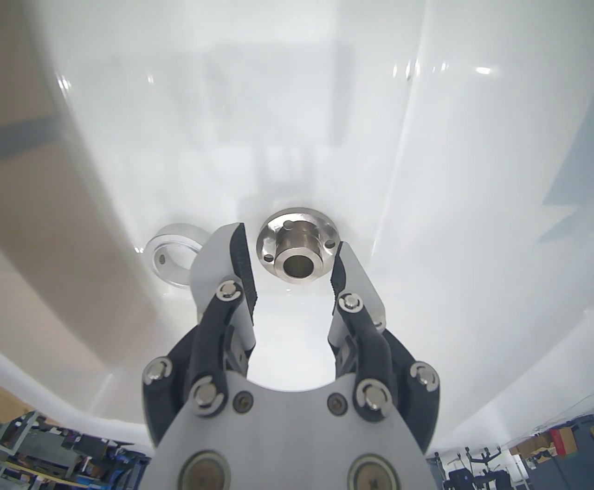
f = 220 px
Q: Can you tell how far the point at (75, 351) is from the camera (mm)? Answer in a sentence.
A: The distance between the lens and the point at (75, 351) is 114 millimeters.
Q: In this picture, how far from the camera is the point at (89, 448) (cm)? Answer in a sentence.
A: Seen from the camera, the point at (89, 448) lies at a depth of 225.4 centimeters.
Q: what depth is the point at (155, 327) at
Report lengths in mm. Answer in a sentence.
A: The range from the camera to the point at (155, 327) is 180 millimeters.
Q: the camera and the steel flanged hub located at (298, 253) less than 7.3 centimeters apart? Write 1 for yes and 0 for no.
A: 0
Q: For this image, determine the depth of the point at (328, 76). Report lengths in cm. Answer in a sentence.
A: From the viewpoint of this photo, the point at (328, 76) is 9.8 centimeters away.
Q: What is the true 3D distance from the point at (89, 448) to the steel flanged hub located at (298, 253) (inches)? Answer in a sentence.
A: The distance separating the point at (89, 448) and the steel flanged hub located at (298, 253) is roughly 153.6 inches.
